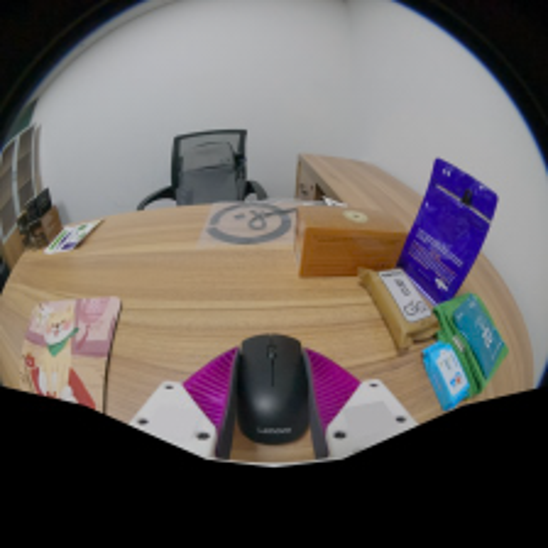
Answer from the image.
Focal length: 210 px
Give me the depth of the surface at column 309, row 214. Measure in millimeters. Roughly 265 mm from the viewpoint.
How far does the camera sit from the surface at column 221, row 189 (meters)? Maybe 0.924 m.
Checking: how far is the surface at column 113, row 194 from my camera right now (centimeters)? I'd estimate 137.3 cm.
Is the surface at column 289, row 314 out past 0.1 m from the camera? Yes
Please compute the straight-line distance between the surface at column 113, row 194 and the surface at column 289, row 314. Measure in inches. Around 77.2 in.
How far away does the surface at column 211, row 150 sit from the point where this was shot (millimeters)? That's 898 mm.
